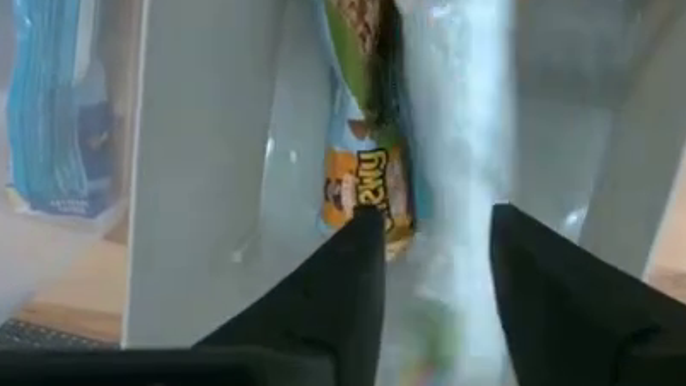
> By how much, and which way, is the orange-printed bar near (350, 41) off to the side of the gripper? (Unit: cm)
2.5 cm to the left, approximately.
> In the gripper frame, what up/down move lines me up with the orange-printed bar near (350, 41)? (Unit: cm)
You'd move 2.2 cm up.
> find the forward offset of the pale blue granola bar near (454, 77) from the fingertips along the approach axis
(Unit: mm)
Something like 71 mm.
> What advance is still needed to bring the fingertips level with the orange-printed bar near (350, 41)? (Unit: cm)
8.2 cm forward.
